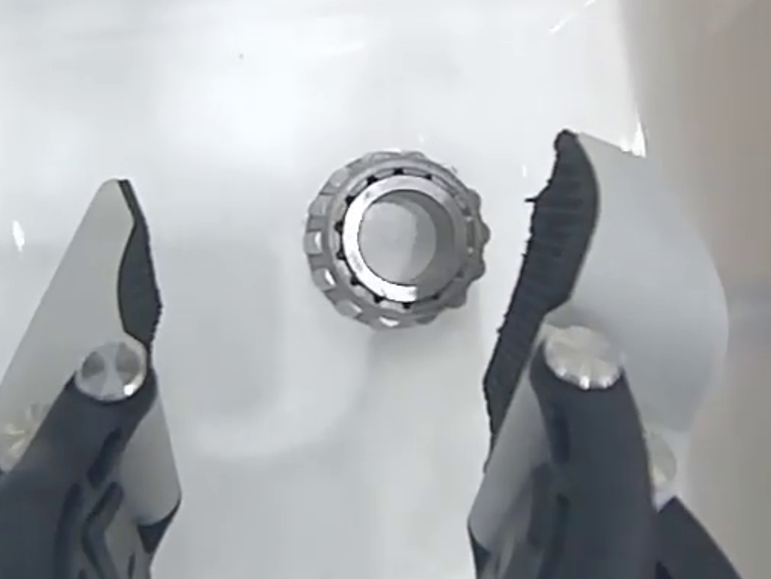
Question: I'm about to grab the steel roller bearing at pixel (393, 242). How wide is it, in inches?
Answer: 1.6 in.

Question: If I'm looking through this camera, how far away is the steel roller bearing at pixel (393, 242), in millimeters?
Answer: 163 mm.

